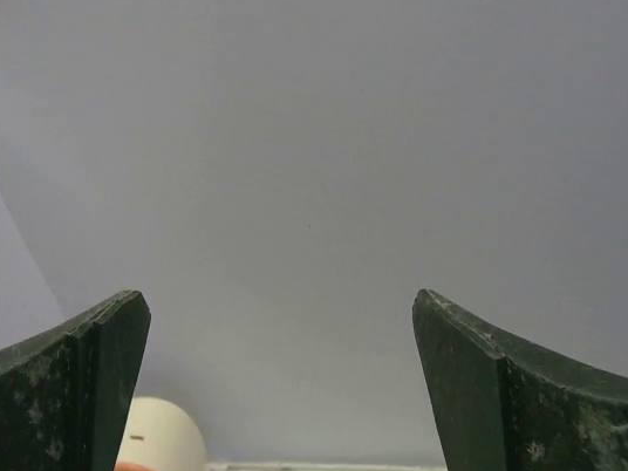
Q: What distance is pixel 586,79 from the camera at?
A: Around 54.1 centimeters.
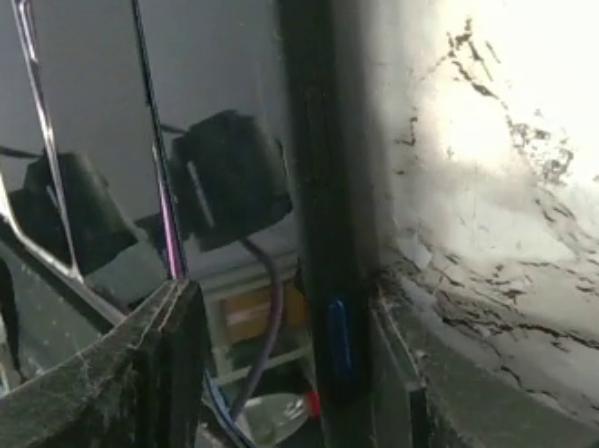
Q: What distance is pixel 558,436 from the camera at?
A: Around 7.0 centimeters.
